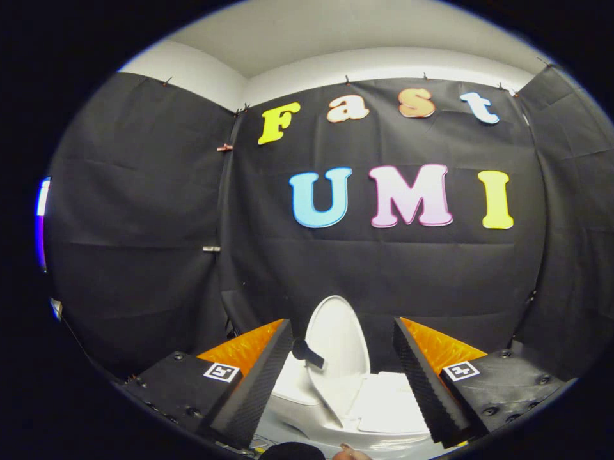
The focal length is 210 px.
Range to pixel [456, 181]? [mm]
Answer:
720 mm
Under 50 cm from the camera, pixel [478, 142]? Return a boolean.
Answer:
false
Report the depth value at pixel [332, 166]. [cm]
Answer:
98.1 cm
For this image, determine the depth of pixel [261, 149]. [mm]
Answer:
1208 mm
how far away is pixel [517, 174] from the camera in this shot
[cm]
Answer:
57.5 cm
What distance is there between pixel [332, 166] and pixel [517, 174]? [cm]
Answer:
94.5 cm
